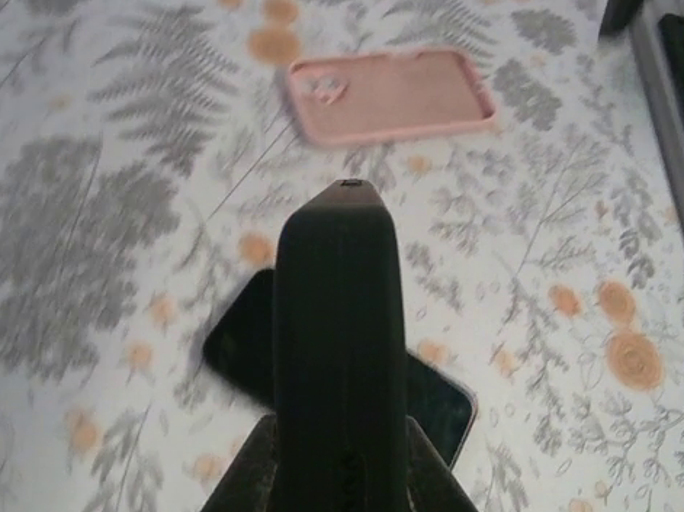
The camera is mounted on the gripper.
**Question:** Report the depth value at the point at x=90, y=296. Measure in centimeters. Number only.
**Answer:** 34.2

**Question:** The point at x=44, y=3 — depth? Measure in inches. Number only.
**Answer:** 17.0

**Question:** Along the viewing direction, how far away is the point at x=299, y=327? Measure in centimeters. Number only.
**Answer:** 6.7

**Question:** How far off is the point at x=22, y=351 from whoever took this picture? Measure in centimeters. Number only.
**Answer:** 32.0

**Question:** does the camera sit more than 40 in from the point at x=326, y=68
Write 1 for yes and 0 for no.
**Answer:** 0

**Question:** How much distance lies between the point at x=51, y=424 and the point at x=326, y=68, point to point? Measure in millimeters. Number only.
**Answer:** 299

